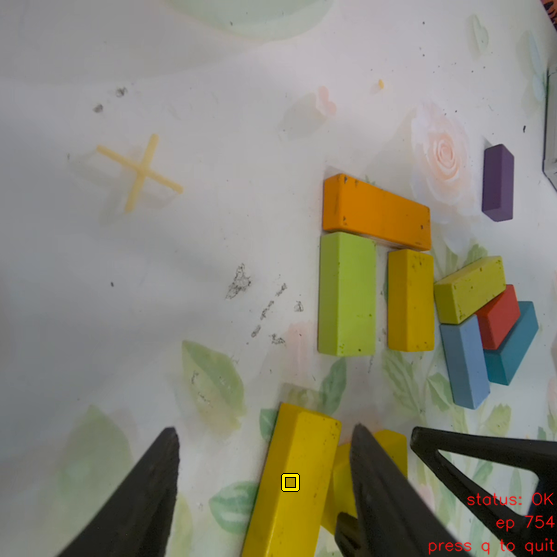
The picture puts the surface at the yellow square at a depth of 13.7 centimetres.
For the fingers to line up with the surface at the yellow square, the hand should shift 1.0 centimetres right.
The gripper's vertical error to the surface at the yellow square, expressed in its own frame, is 5.2 centimetres down.
